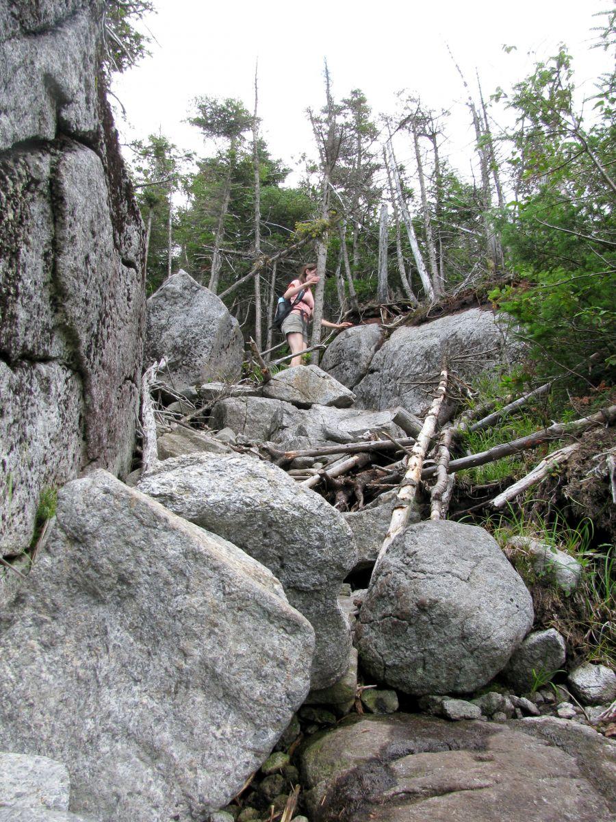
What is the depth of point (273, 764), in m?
2.820
